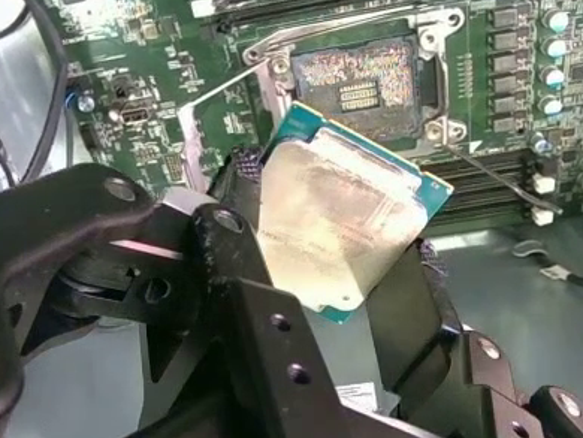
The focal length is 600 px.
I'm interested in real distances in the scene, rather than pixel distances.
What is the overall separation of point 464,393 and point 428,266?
45mm

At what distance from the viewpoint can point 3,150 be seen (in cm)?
33.0

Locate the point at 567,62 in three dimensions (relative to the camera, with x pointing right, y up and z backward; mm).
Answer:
(131, 74, -287)

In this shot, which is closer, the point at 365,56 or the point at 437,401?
the point at 437,401

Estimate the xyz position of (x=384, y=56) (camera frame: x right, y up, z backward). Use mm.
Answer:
(44, 76, -284)

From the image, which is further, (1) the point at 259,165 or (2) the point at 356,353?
(2) the point at 356,353

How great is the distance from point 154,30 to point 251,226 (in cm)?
19.4

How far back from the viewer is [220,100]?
30.0cm

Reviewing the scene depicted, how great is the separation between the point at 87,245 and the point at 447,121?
242 millimetres

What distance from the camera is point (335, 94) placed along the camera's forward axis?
29.4cm

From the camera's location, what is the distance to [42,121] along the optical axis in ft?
1.053

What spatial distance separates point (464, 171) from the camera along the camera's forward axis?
0.317 meters

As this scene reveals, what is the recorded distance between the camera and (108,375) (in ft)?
0.960

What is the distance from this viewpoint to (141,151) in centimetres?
31.5

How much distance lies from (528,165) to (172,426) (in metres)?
0.279

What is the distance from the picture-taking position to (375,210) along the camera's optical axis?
144 millimetres

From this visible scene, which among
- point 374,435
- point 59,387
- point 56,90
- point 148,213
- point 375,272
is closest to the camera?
point 374,435

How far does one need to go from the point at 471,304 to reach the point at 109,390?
0.603 feet

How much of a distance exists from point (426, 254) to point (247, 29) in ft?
0.565

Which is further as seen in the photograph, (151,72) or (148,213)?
(151,72)

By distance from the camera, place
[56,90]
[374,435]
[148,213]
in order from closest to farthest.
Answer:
[374,435] < [148,213] < [56,90]

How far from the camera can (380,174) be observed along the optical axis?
14.0 cm

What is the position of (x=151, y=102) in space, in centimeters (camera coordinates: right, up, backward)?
(-7.0, 5.8, -30.1)
